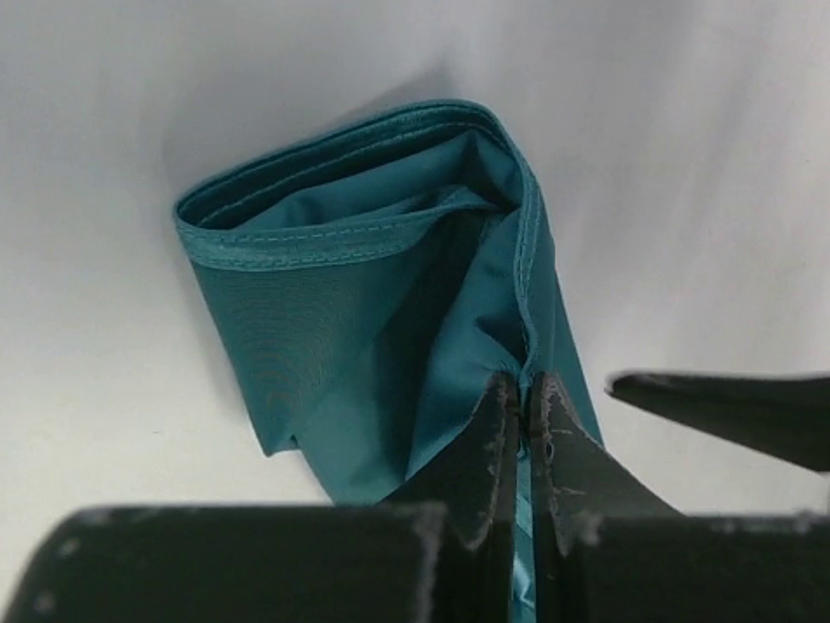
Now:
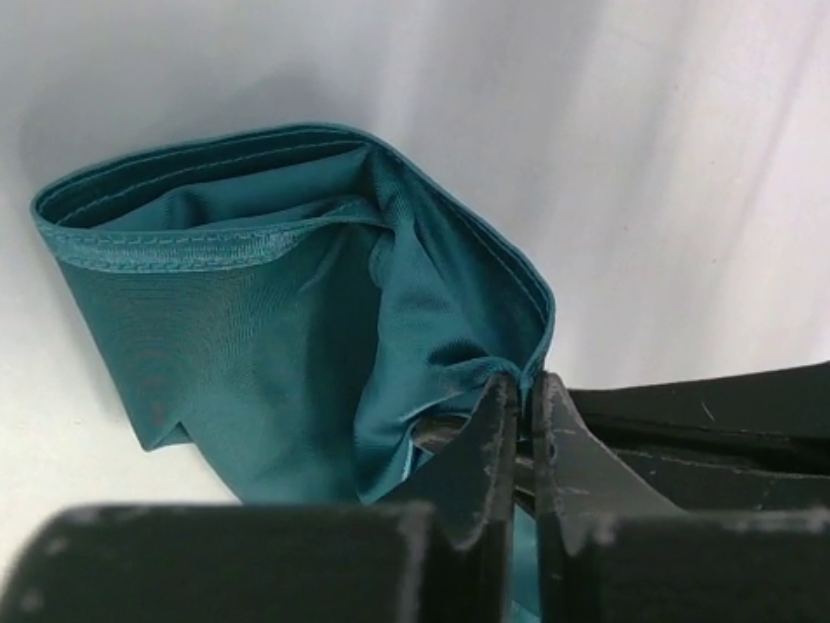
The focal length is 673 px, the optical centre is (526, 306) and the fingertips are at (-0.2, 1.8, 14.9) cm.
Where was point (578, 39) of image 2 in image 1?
[675, 33]
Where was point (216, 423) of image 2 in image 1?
[325, 423]
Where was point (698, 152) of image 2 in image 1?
[796, 149]
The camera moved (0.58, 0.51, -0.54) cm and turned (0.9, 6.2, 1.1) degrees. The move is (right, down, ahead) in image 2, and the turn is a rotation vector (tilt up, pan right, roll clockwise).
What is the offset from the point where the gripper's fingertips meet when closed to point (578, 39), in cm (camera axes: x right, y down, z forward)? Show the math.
Match in image 1: (675, 33)
Lens distortion: small, but the point shifts too little to triangulate reliably
Depth ≈ 22.5 cm
Right of the camera = (x - centre x) * depth / focal length = (578 - 526) * 22.5 / 673 = 1.7 cm
Down from the camera = (y - centre y) * depth / focal length = (39 - 306) * 22.5 / 673 = -8.9 cm
From the fingertips = (right, down, depth) - fingertips = (1.7, -8.9, 22.5) - (-0.2, 1.8, 14.9) = (1.9, -10.7, 7.6) cm
Between the fingers? no
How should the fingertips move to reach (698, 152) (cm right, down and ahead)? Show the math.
Match in image 1: (796, 149)
Lens distortion: small, but the point shifts too little to triangulate reliably
Depth ≈ 30.3 cm
Right of the camera = (x - centre x) * depth / focal length = (698 - 526) * 30.3 / 673 = 7.7 cm
Down from the camera = (y - centre y) * depth / focal length = (152 - 306) * 30.3 / 673 = -6.9 cm
From the fingertips = (right, down, depth) - fingertips = (7.7, -6.9, 30.3) - (-0.2, 1.8, 14.9) = (7.9, -8.7, 15.4) cm
Between the fingers? no
